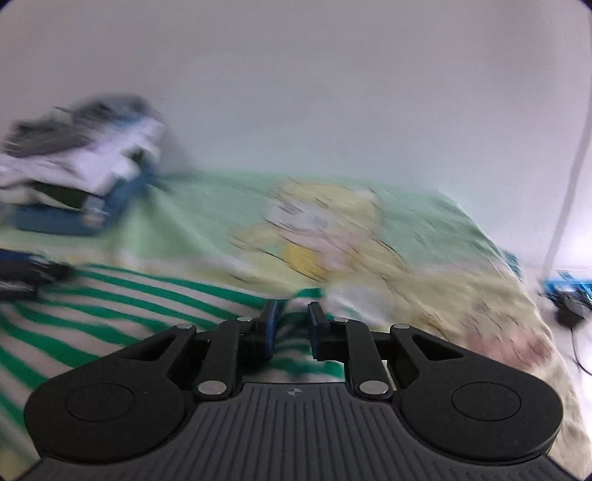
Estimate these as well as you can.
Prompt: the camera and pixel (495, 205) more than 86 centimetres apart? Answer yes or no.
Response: No.

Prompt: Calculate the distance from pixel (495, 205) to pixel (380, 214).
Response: Approx. 25.7 centimetres.

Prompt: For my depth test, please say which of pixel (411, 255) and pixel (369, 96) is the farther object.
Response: Pixel (369, 96).

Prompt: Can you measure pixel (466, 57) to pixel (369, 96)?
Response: Approx. 17.3 centimetres.

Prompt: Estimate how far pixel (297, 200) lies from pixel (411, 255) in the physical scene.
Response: Approx. 16.5 centimetres.

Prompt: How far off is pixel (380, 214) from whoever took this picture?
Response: Approx. 32.8 centimetres.

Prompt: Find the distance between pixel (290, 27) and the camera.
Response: Approx. 29.5 centimetres.

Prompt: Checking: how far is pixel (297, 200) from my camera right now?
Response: Approx. 36.0 centimetres.

